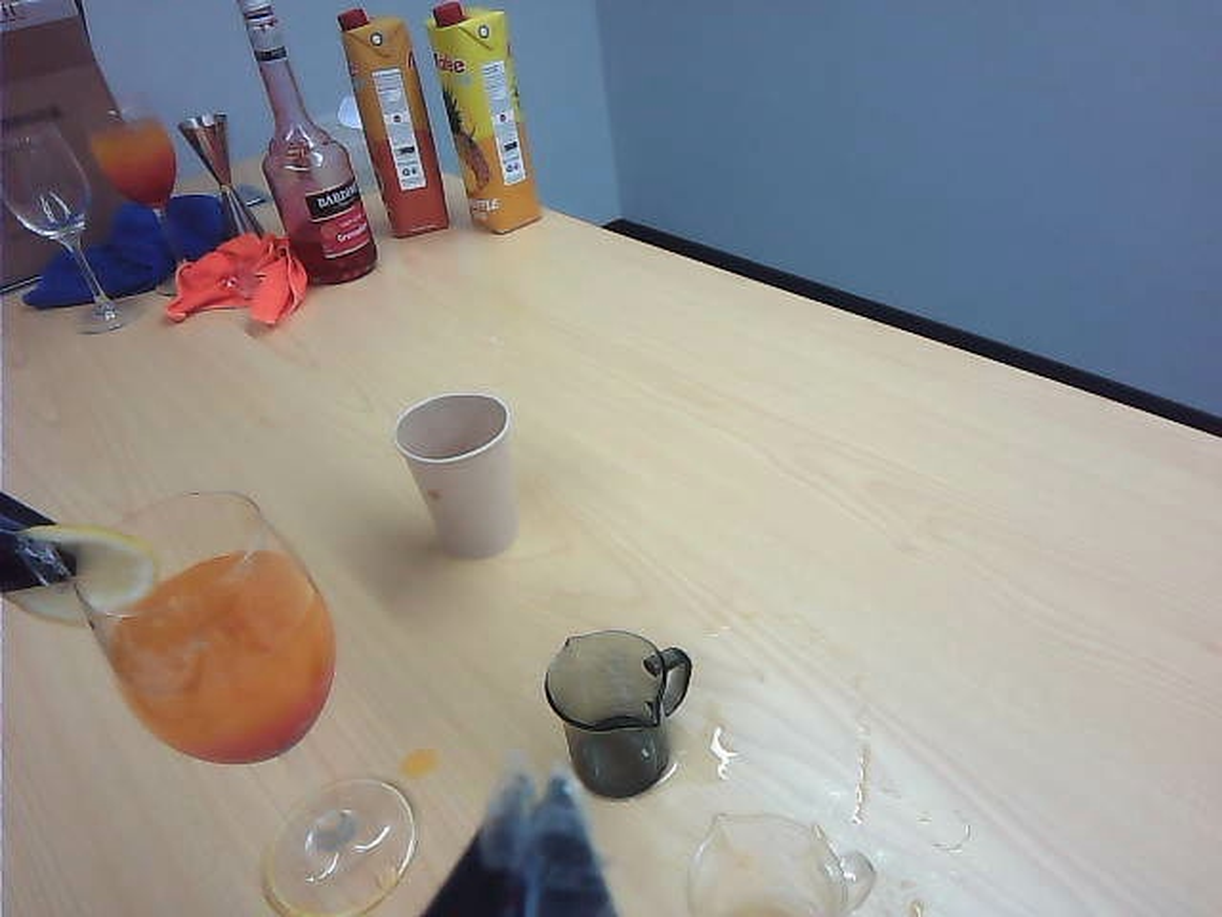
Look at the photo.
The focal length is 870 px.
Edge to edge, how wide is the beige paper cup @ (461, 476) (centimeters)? 6.1 cm
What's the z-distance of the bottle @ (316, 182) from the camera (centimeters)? 91.9 cm
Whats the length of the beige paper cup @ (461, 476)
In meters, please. 0.108 m
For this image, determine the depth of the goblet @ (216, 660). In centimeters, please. 31.0 cm
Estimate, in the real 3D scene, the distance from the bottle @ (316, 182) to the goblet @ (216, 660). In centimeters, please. 73.0 cm
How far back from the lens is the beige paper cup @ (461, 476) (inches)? 20.8 in
